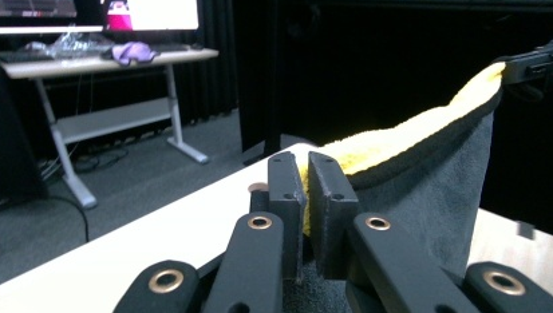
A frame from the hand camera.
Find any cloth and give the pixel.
x=426, y=190
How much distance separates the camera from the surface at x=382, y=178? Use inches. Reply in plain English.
The depth of the surface at x=382, y=178 is 5.4in.
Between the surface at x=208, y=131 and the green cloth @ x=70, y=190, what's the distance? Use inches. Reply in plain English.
I can't find the green cloth in this picture.
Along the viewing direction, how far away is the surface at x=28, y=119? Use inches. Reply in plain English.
The distance between the camera and the surface at x=28, y=119 comes out to 74.0in.
